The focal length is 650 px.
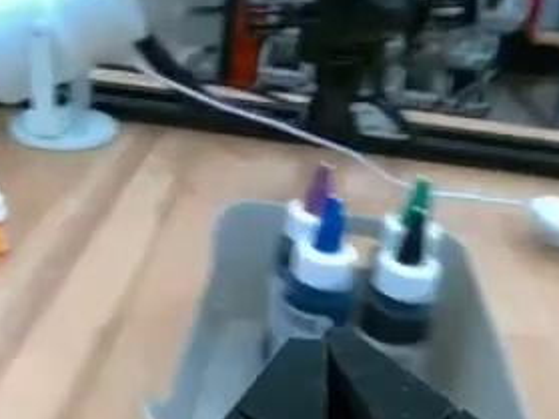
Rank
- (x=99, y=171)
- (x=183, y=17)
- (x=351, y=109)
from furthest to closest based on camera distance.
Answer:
(x=183, y=17), (x=351, y=109), (x=99, y=171)

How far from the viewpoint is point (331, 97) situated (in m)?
0.684

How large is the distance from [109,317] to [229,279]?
8.0 centimetres

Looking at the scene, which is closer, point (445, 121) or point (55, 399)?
point (55, 399)

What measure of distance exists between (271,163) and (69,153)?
0.193 metres

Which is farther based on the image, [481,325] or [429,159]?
[429,159]

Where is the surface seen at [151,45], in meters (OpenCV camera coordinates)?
(-0.127, -0.161, 0.645)

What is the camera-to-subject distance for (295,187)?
60.1 cm

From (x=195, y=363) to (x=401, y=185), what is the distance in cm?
35.2

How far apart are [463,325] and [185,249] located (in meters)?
0.229

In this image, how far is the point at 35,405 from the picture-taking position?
319mm

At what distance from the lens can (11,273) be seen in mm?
420

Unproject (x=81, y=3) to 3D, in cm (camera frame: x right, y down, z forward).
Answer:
(-17.1, -17.7, 56.3)

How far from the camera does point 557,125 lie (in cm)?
248.8

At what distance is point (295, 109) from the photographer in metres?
0.748

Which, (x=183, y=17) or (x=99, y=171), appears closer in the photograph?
(x=99, y=171)

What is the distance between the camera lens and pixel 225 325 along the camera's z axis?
0.390m

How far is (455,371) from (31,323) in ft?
0.787

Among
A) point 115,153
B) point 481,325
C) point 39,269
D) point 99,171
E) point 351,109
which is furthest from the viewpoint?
point 351,109

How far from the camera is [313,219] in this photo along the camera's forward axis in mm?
321

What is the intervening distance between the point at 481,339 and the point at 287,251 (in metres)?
0.101

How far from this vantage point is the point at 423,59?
2145 millimetres

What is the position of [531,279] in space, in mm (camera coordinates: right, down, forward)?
(191, 54, 497)
